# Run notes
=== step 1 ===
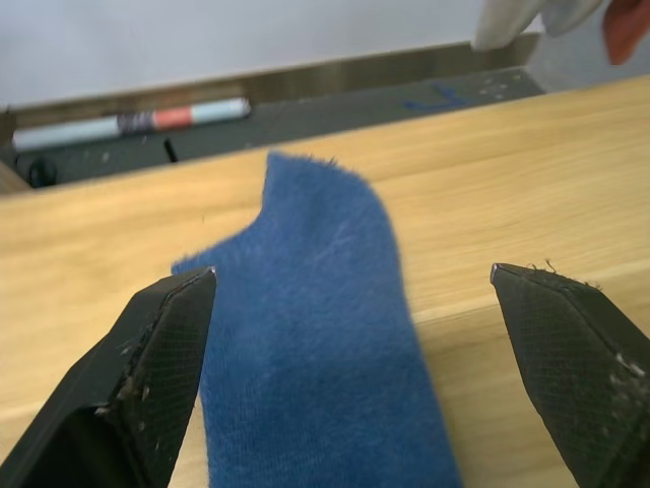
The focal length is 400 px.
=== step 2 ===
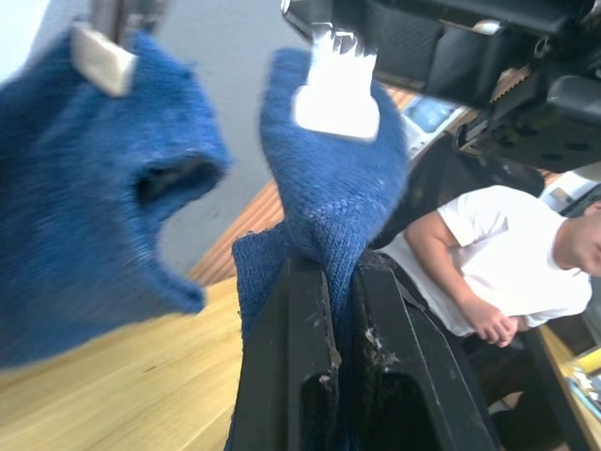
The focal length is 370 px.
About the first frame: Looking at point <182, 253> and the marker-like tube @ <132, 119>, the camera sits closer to point <182, 253>.
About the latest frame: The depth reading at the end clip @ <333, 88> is 107 mm.
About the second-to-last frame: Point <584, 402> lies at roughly 68 mm from the camera.
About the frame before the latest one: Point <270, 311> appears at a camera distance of 158 mm.
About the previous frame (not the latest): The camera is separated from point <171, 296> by 77 mm.
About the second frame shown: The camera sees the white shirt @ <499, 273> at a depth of 956 mm.
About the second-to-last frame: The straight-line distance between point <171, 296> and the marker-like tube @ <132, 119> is 1154 mm.
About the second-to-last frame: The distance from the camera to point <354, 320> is 156 mm.
